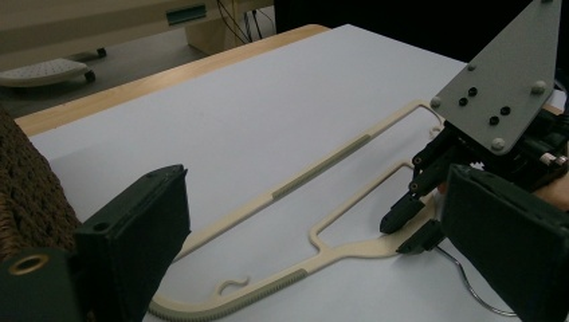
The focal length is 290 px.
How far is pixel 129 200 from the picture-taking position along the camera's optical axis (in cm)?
7.1

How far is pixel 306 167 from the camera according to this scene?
0.317 meters

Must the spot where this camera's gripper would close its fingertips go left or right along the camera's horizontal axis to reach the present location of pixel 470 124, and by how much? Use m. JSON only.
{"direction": "right", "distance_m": 0.111}

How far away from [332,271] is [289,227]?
53mm

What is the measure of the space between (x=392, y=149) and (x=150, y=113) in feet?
1.021

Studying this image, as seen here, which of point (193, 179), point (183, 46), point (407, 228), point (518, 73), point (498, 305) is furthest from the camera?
point (183, 46)

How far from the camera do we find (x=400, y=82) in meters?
0.462

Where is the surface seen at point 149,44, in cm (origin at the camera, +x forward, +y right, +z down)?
(205.5, -96.1, -82.5)

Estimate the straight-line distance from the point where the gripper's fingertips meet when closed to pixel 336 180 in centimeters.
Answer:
19.6

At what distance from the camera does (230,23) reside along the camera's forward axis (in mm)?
1658

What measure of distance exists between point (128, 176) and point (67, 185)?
5.7 centimetres

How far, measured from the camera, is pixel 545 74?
156 mm

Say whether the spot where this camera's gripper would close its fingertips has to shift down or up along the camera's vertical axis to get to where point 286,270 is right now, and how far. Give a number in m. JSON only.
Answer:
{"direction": "down", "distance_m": 0.079}

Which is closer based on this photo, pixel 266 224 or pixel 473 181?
pixel 473 181

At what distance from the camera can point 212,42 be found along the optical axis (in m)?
1.862

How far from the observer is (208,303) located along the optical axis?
208mm

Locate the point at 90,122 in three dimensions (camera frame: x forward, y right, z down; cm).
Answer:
(36.8, -24.7, -4.9)

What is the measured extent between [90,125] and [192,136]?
0.134 metres

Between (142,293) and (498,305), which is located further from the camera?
(498,305)

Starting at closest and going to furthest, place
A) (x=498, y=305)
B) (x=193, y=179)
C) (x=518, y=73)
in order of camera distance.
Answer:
(x=518, y=73)
(x=498, y=305)
(x=193, y=179)

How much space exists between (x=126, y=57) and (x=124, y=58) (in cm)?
2.1

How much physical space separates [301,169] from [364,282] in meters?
0.131

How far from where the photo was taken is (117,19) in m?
1.273

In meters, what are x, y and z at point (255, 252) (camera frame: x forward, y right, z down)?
(0.241, -0.024, 0.076)

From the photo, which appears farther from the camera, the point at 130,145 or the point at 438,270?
the point at 130,145

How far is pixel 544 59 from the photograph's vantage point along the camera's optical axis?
0.517 feet

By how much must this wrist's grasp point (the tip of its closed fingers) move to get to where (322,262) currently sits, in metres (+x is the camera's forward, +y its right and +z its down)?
(0.121, 0.021, 0.074)
